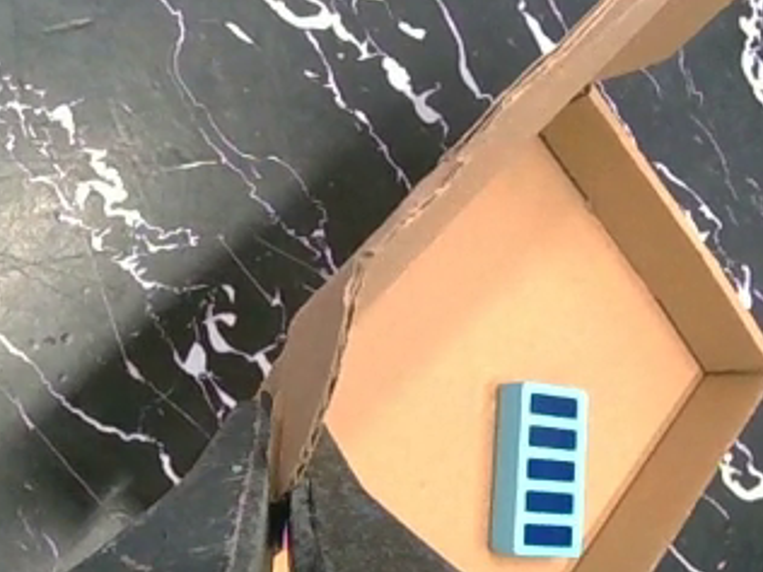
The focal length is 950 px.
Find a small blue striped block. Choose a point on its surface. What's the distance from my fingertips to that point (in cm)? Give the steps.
Where the fingertips would meet: pixel (280, 433), depth ~ 14.9 cm
Small blue striped block: pixel (542, 421), depth ~ 32.3 cm
Ahead = object depth - fingertip depth = 32.3 - 14.9 = 17.4 cm
Right of the fingertips ~ 8.7 cm
Down from the fingertips ~ 1.8 cm
Distance = sqrt(ahead**2 + right**2 + down**2) = sqrt(17.4**2 + 8.7**2 + 1.8**2) = 19.5 cm
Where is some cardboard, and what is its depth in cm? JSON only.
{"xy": [542, 257], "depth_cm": 34.4}
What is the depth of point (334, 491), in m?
0.106
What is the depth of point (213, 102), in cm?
30.0
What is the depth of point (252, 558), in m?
0.091
